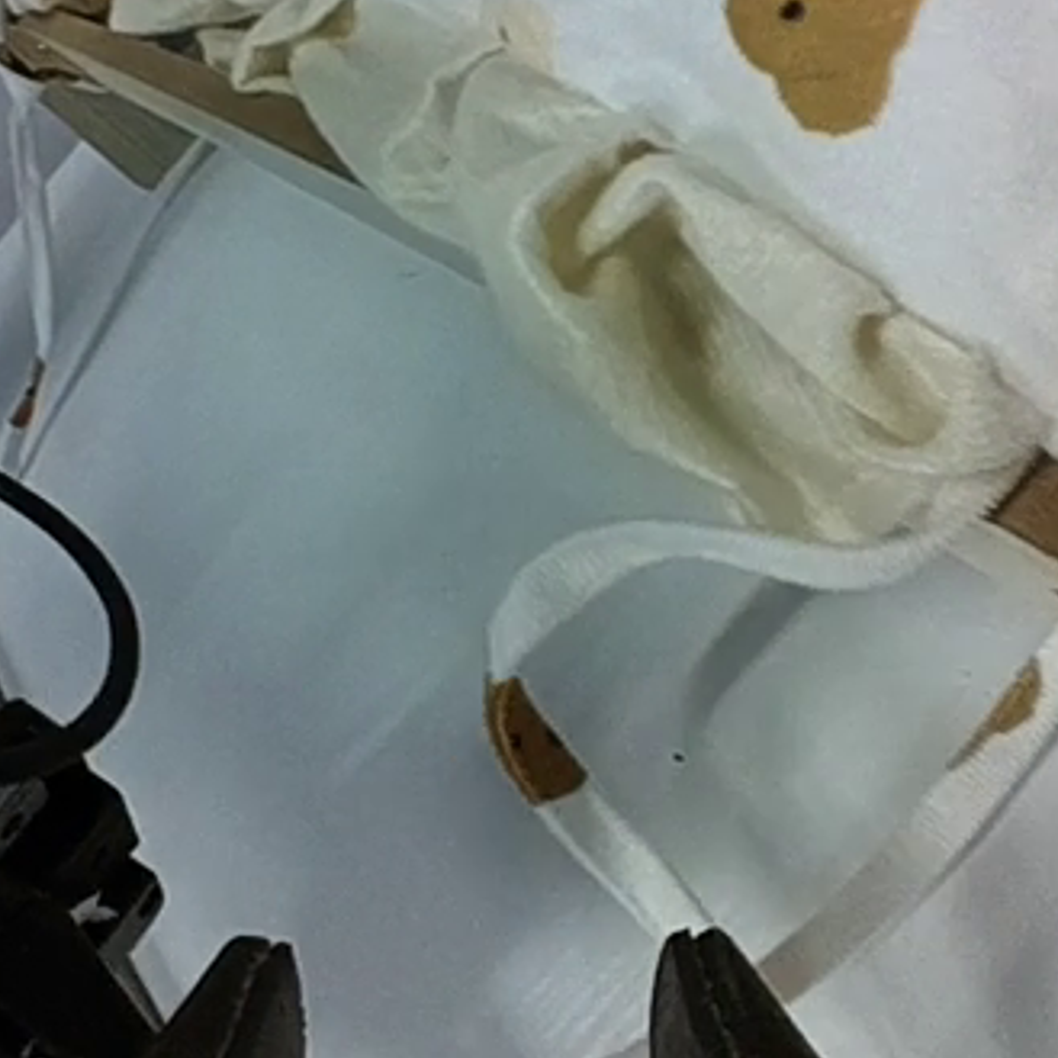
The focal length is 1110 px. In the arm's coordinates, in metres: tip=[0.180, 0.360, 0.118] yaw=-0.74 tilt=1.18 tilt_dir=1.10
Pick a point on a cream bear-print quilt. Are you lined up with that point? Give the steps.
Cream bear-print quilt: at (840, 20)
Going straight down, the gripper lands at: (845, 1030)
Offset right in the image ≈ 0.057 m
Offset up in the image ≈ 0.106 m
Image right, in the arm's axes = (cos(yaw), sin(yaw)) = (cos(-0.74), sin(-0.74)) = (0.738, -0.674)
Image up, in the arm's axes = (-sin(yaw), cos(yaw)) = (0.674, 0.738)
Move = offset right × image right + offset up × image up = 0.057 × (0.738, -0.674) + 0.106 × (0.674, 0.738) = (0.114, 0.040) m
New position = tip + move = (0.180, 0.360) + (0.114, 0.040) = (0.294, 0.400) m
Length of the move = √(0.114² + 0.040²) = 0.121 m
Lined up (within 0.02 m)? 0.121 ≥ 0.02, so no
